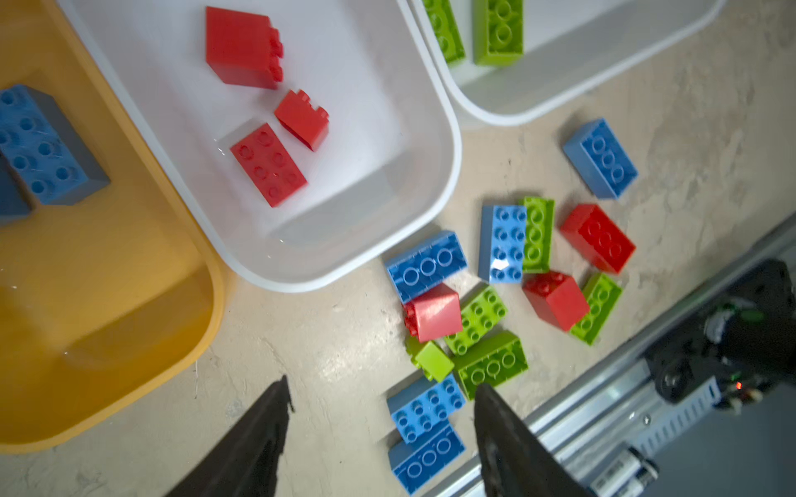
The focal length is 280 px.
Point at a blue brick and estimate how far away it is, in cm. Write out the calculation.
Position in the image: (593, 149)
Edges: (580, 129), (622, 193)
Size in pixels = √((622 - 580)² + (193 - 129)²) = 77 px
Physical size ≈ 6.9 cm
Distance from the camera = focal length × physical size / size in pixels = 280 × 6.9 / 77 = 25.1 cm
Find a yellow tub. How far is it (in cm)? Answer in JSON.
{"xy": [114, 275], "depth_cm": 20.7}
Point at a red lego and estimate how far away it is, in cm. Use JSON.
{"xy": [244, 54], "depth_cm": 18.0}
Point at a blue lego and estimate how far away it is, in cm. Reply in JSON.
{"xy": [54, 162], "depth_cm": 17.6}
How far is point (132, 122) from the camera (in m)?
0.145
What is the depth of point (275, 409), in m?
0.084
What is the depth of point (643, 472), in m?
0.303
